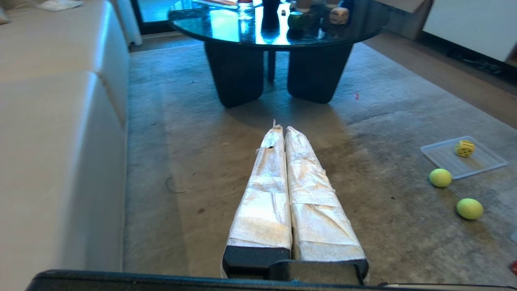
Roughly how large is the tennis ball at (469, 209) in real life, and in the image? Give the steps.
Actual size ≈ 6.5 cm
Edge pixels: (469, 198), (469, 219)
Size in pixels = 219 - 198 = 21 px
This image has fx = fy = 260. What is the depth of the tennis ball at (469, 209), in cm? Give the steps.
Distance from the camera = focal length · actual size / size in pixels = 260 · 6.5 / 21 = 80.5 cm
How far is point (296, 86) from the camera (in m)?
1.364
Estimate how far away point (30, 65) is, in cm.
75.9
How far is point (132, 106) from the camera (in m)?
1.352
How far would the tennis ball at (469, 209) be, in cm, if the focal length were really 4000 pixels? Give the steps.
Distance from the camera = focal length · actual size / size in pixels = 4000 · 6.5 / 21 = 1238.1 cm
